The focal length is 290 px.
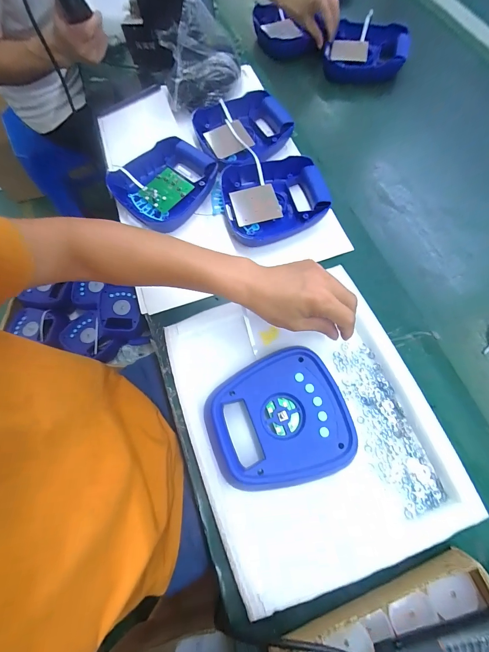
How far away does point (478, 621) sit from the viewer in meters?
0.293

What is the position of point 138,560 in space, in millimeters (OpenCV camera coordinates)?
(-139, 307, 373)

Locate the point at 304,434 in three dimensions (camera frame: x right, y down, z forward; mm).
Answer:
(74, 133, 348)

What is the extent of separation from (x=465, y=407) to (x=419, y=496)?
0.149 metres

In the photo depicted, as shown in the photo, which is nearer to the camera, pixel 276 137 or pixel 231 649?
pixel 276 137

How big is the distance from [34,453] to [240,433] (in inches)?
9.14

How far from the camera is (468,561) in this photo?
12.35 inches

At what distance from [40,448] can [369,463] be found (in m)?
0.384

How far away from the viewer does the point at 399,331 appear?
44.5 centimetres

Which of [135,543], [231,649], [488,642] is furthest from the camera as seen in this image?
[231,649]

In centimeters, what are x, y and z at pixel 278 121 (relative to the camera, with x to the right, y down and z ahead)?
(6.9, -41.5, 57.8)

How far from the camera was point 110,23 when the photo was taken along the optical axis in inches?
29.95

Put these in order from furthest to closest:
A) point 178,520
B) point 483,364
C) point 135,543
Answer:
point 178,520 > point 483,364 > point 135,543

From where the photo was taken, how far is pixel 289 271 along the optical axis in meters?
0.356

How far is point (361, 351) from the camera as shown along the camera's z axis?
1.352ft

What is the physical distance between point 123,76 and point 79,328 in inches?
28.04

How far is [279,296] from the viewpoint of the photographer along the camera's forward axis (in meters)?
0.336

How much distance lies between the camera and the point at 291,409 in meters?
0.367

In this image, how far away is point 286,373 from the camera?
37.3 cm

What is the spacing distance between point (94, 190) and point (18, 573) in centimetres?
121.3

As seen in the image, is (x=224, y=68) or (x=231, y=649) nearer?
(x=224, y=68)

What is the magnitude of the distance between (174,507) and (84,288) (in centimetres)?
77.1

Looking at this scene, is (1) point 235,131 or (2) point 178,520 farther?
(1) point 235,131
